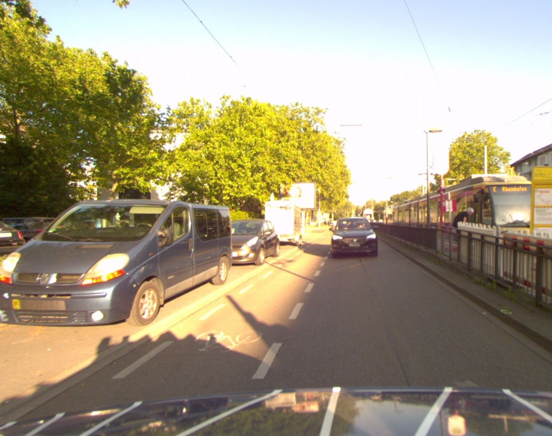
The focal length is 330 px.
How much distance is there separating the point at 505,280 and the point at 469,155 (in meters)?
52.0

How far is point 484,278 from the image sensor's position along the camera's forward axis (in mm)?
6151

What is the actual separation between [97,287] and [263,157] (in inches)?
1143

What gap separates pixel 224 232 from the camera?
27.8ft

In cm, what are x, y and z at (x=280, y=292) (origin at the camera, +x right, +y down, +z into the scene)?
(18, 175, 781)

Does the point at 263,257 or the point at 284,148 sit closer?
the point at 263,257

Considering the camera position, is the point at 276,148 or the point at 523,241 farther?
the point at 276,148

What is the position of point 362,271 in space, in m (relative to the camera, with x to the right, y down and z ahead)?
(2.79, 1.70, 10.16)

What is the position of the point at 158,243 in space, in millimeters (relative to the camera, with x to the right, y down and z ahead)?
(-1722, 400, 5497)

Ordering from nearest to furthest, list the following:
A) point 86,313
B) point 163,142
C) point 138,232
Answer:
point 86,313
point 138,232
point 163,142

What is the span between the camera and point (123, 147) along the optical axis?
1430 cm

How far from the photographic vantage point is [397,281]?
827 centimetres

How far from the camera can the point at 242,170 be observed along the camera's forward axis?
29.6 m

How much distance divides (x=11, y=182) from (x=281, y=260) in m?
23.6

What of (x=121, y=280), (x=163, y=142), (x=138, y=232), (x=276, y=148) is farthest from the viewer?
(x=276, y=148)

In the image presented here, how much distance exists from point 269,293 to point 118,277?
12.1 ft

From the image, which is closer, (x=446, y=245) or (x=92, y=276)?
(x=92, y=276)

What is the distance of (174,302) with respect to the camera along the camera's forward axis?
6185 millimetres

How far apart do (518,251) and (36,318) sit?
6.98m

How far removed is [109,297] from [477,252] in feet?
22.2

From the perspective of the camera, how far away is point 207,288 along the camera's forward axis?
8.57 meters

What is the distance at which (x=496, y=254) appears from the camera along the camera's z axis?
5.50 m

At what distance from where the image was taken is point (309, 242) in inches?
922
